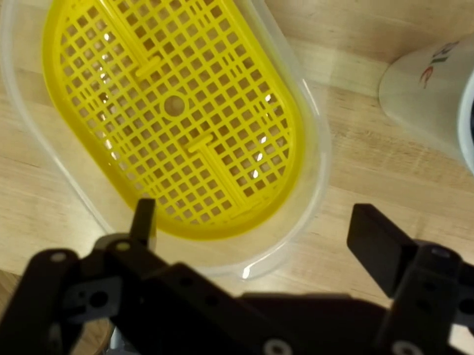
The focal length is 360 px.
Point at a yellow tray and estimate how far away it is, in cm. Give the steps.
Location: (172, 97)
Edge pixels: (91, 154), (261, 45)
Apparent size = √((261 − 91)² + (154 − 45)²) = 202 px
Real size ≈ 16.4 cm
Distance from the camera = focal length × real size ÷ apparent size = 360 × 16.4 ÷ 202 = 29.2 cm
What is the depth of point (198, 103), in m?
0.288
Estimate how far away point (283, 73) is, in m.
0.260
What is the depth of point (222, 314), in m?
0.080
